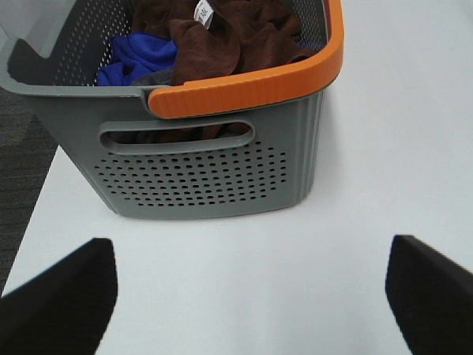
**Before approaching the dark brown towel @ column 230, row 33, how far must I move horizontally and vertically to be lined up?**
Left: 0.8 in and up: 2.0 in

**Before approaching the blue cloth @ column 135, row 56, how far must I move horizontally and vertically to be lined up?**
Left: 5.2 in and up: 1.0 in

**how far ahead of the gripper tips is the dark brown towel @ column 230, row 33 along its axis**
14.8 in

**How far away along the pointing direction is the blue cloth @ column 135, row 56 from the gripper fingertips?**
14.8 in

